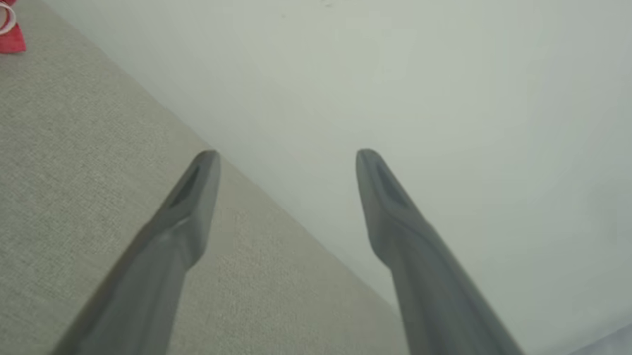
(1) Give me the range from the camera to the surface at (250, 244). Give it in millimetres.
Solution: 389 millimetres
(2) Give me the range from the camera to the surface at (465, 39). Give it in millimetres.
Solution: 585 millimetres
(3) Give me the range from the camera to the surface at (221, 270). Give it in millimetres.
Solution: 326 millimetres
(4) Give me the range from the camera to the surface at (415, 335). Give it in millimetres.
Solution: 68 millimetres
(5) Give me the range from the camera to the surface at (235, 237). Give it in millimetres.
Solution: 374 millimetres
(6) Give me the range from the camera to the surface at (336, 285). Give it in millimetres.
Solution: 509 millimetres
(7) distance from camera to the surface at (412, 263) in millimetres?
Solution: 72 millimetres
